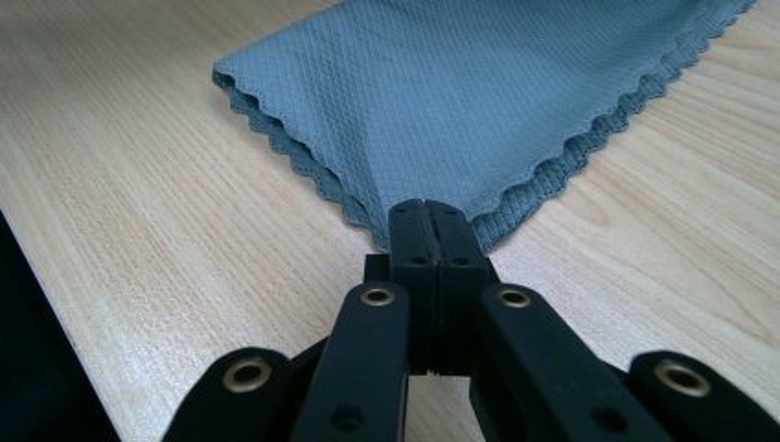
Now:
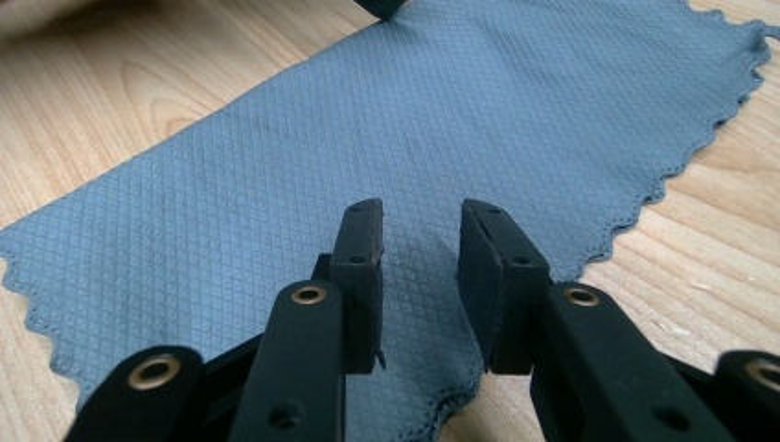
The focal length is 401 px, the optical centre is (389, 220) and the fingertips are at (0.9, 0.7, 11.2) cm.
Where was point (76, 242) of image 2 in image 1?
[280, 63]
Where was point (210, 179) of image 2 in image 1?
[364, 38]
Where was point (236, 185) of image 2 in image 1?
[382, 45]
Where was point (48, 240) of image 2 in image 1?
[260, 63]
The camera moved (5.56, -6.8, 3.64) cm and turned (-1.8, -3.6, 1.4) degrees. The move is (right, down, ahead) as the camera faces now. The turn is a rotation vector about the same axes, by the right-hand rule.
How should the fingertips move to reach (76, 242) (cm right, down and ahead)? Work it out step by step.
In image 1: (280, 63)
Lens distortion: small
With the camera's turn undone = (280, 63) rotated by (1.8, 3.6, -1.4) degrees = (302, 53)
Shift in x = 302 − 76 = 226 px
Pixels from centre = 302 − 389 = -87 px
Depth = (focal length × move right − pixels from centre × move ahead) / shift = (401 × 5.56 − (-87) × 3.64) / 226 = (2229.56 − (-316.68)) / 226 = 2546.24 / 226 = 11.3 cm
Right of the camera = (x − centre x) × depth / focal length = (76 − 389) × 11.3 / 401 = -8.8 cm
Down from the camera = (y − centre y) × depth / focal length = (242 − 220) × 11.3 / 401 = 0.6 cm
From the fingertips = (right, down, depth) − fingertips = (-8.8, 0.6, 11.3) − (0.9, 0.7, 11.2) = (-9.7, -0.1, 0.1) cm
Between the fingers? no
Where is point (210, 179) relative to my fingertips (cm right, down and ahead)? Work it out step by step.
In image 1: (364, 38)
Lens distortion: small
With the camera's turn undone = (364, 38) rotated by (1.8, 3.6, -1.4) degrees = (384, 23)
Shift in x = 384 − 210 = 174 px
Pixels from centre = 384 − 389 = -5 px
Depth = (focal length × move right − pixels from centre × move ahead) / shift = (401 × 5.56 − (-5) × 3.64) / 174 = (2229.56 − (-18.2)) / 174 = 2247.76 / 174 = 12.9 cm
Right of the camera = (x − centre x) × depth / focal length = (210 − 389) × 12.9 / 401 = -5.8 cm
Down from the camera = (y − centre y) × depth / focal length = (179 − 220) × 12.9 / 401 = -1.3 cm
From the fingertips = (right, down, depth) − fingertips = (-5.8, -1.3, 12.9) − (0.9, 0.7, 11.2) = (-6.7, -2.0, 1.7) cm
Between the fingers? no
